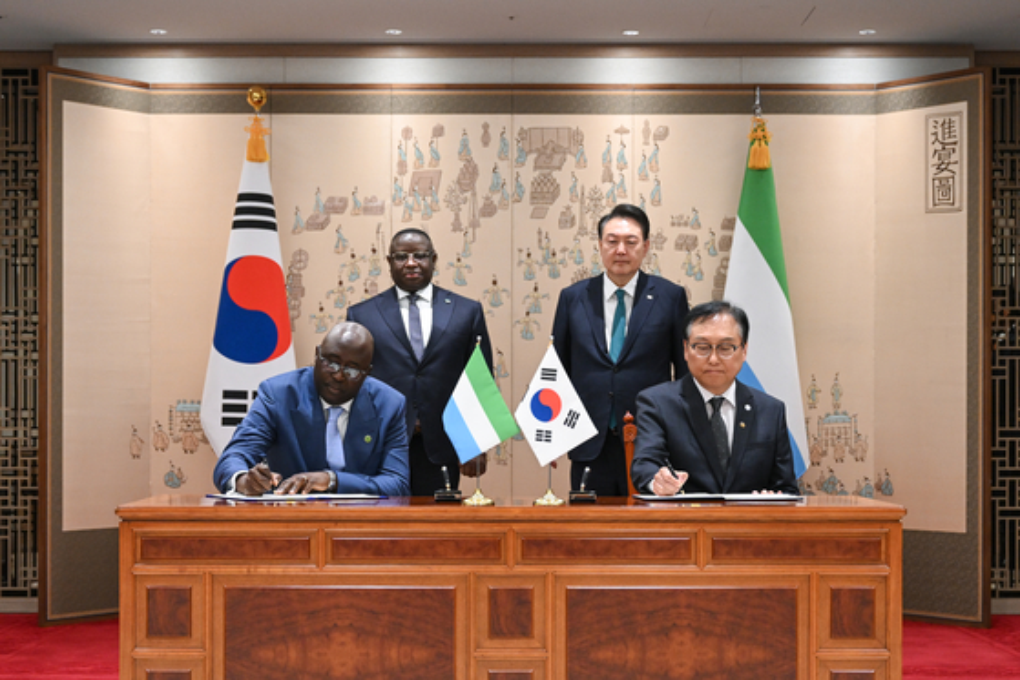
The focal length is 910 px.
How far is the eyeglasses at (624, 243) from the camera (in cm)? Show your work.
Opposite edges: (604, 243), (639, 244)
Real size ≈ 14.4 cm
Apparent size = sqrt((639 - 604)^2 + (244 - 243)^2) = 35 px
Distance from the camera = focal length * real size / apparent size = 910 * 14.4 / 35 = 374.4 cm
